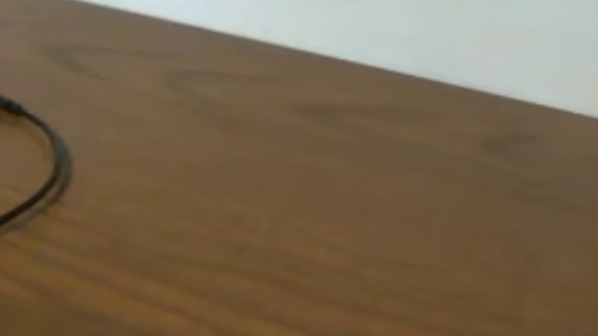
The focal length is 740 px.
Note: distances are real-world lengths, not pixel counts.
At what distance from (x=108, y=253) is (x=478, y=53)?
347 millimetres

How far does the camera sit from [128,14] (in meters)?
0.65

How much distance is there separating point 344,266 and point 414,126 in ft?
0.59

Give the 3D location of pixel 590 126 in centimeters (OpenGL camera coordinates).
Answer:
(23.3, 3.4, -56.9)

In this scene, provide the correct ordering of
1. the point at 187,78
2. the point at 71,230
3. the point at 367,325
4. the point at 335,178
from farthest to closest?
the point at 187,78 → the point at 335,178 → the point at 71,230 → the point at 367,325

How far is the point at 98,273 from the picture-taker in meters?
0.36

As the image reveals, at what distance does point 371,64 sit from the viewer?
620mm

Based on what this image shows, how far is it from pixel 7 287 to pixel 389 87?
13.18 inches

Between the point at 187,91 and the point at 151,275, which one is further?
the point at 187,91

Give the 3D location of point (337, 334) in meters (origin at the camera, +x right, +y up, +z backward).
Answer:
(0.019, -0.078, -0.343)

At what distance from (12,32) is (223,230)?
29.1 cm

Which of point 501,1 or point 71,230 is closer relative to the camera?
point 71,230

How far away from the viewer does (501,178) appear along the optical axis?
485mm

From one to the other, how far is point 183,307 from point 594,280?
0.23 m

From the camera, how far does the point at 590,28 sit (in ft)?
1.82

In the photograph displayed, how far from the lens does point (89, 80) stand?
54.0cm

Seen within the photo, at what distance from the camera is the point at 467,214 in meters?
0.44

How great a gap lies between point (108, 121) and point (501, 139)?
27.3cm

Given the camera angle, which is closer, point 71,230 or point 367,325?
point 367,325

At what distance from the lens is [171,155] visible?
46.5 cm

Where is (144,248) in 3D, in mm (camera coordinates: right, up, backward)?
(-77, -41, -386)

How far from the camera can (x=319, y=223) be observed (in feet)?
1.37

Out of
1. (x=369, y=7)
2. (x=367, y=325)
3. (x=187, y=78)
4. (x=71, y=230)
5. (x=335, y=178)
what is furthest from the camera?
(x=369, y=7)
